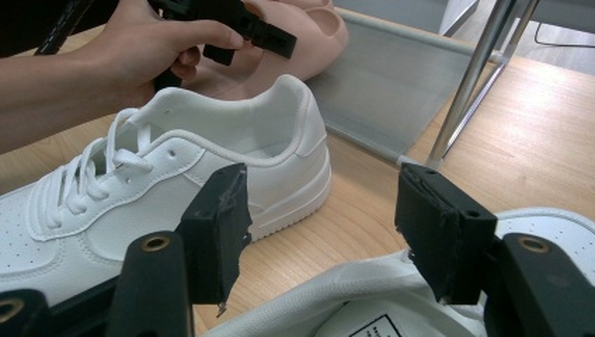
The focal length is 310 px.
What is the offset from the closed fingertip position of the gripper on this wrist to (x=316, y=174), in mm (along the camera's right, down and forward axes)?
(6, -1, 122)

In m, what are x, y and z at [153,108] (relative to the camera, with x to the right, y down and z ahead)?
(-0.094, -0.039, 0.200)

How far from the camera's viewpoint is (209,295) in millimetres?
79

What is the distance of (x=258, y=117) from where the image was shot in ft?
0.819

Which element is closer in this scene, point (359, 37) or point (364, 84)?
point (364, 84)

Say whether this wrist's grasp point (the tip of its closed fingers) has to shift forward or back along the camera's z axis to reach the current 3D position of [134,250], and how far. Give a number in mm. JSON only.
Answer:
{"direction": "back", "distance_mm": 44}

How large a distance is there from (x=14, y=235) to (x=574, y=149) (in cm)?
46.5

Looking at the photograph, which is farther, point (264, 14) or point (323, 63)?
point (323, 63)

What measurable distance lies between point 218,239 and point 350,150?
244mm

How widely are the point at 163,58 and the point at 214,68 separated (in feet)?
0.377

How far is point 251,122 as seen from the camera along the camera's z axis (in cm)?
25.2

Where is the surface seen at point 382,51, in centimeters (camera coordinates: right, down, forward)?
(12.3, -16.7, 43.7)

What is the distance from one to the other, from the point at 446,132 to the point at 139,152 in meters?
0.220

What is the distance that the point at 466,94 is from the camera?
21.1 centimetres

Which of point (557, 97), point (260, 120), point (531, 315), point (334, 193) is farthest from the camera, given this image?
point (557, 97)

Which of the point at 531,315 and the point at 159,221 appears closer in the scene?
the point at 531,315

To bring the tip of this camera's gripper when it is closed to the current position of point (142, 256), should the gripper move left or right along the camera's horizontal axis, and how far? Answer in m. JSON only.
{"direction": "left", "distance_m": 0.043}

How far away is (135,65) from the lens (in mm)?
244

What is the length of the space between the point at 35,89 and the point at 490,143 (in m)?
0.397

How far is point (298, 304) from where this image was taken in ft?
0.411

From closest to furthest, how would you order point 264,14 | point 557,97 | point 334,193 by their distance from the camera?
point 334,193
point 264,14
point 557,97

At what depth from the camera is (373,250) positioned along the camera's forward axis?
235 millimetres

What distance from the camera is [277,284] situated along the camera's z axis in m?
0.220

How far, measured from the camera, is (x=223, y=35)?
0.260 meters

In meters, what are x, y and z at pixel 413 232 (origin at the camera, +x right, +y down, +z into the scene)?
(0.036, 0.020, 0.094)

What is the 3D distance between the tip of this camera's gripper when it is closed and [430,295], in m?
0.077

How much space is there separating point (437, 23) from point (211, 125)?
1.764 metres
